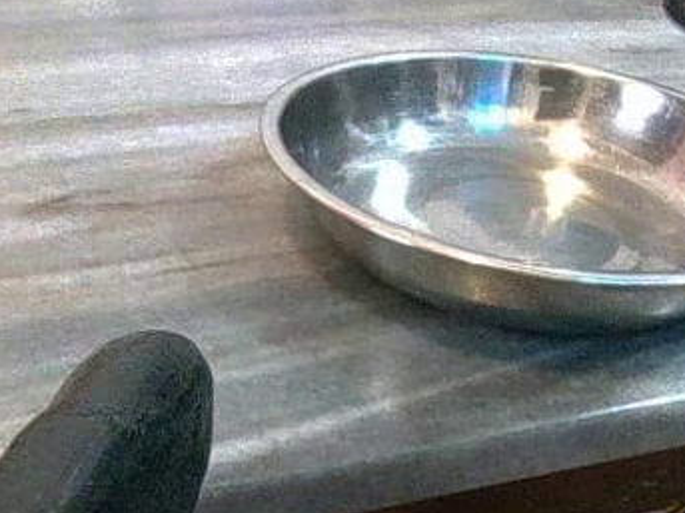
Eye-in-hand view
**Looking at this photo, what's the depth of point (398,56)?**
27.7 cm

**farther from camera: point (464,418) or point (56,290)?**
point (56,290)

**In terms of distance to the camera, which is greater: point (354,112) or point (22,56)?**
point (22,56)

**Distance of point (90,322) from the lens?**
19.8 cm

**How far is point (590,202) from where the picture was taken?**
25.5 cm

